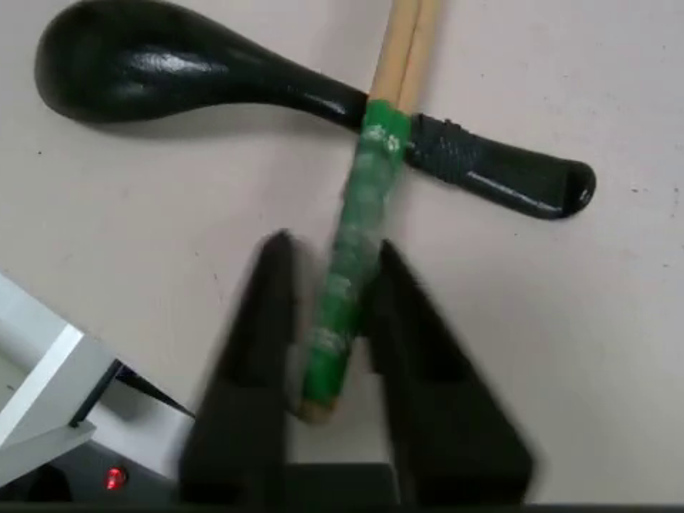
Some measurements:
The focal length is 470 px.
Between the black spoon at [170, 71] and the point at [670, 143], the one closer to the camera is the black spoon at [170, 71].
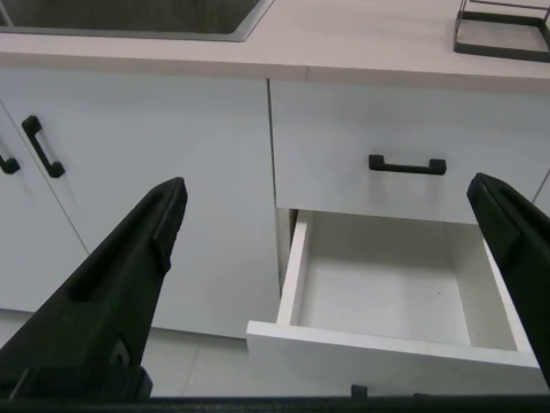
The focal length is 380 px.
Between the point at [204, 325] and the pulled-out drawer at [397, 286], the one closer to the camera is the pulled-out drawer at [397, 286].
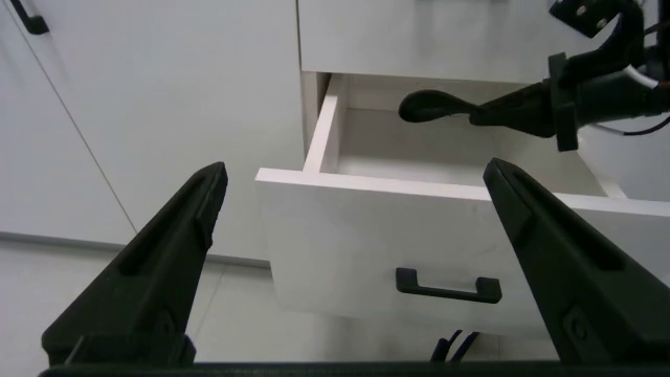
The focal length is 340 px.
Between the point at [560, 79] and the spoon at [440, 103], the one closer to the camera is the point at [560, 79].
